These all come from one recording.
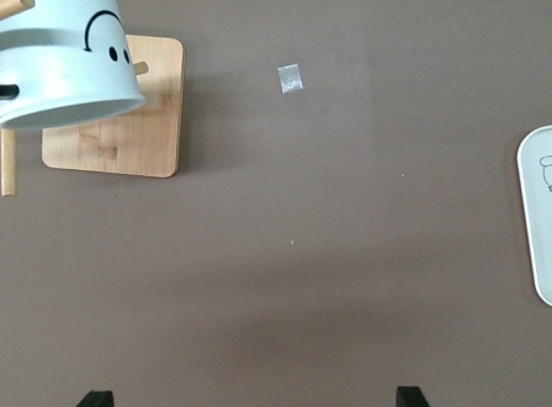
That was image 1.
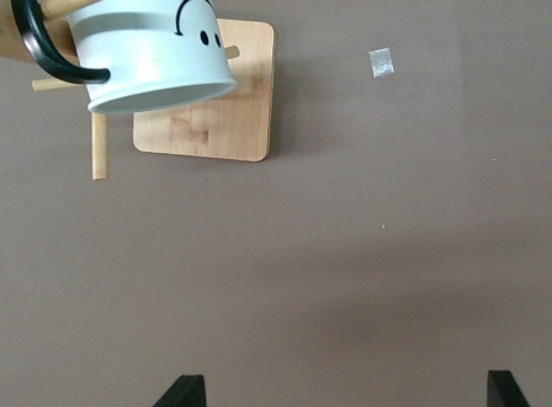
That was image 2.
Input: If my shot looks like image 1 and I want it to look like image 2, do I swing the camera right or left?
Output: left
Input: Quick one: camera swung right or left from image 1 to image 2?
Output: left
